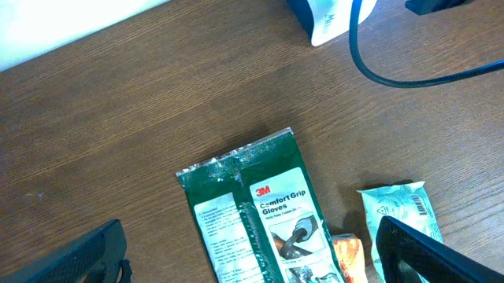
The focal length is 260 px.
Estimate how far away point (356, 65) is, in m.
0.326
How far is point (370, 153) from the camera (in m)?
0.310
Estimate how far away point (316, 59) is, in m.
0.327
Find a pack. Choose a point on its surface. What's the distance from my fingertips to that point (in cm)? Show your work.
Where the fingertips would meet: at (250, 232), depth ~ 9.5 cm
Pack: at (261, 225), depth ~ 27.2 cm
Forward = object depth - fingertip depth = 27.2 - 9.5 = 17.7 cm
Right of the fingertips ~ 1.1 cm
Down from the fingertips ~ 5.5 cm
Distance = sqrt(forward**2 + right**2 + down**2) = sqrt(17.7**2 + 1.1**2 + 5.5**2) = 18.6 cm
